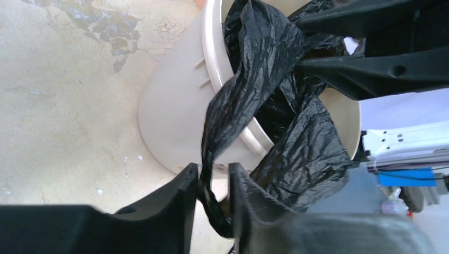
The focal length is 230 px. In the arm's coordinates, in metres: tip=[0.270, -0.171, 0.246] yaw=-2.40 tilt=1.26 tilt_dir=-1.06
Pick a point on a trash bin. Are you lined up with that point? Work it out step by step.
Trash bin: at (192, 73)
Where the gripper would land if lowered straight down: (124, 191)
Offset right in the image ≈ -0.007 m (measured in the arm's xy plane; from this camera angle, the point appears right of the landing spot)
Offset up in the image ≈ 0.085 m
Image right, in the arm's axes = (cos(yaw), sin(yaw)) = (cos(-2.40), sin(-2.40)) = (-0.737, -0.675)
Image up, in the arm's axes = (-sin(yaw), cos(yaw)) = (0.675, -0.737)
Move = offset right × image right + offset up × image up = -0.007 × (-0.737, -0.675) + 0.085 × (0.675, -0.737) = (0.063, -0.058) m
Goal = tip + move = (0.270, -0.171) + (0.063, -0.058) = (0.333, -0.229) m
Length of the move = √(0.063² + (-0.058)²) = 0.086 m
Lined up (within 0.02 m)? 0.086 ≥ 0.02, so no
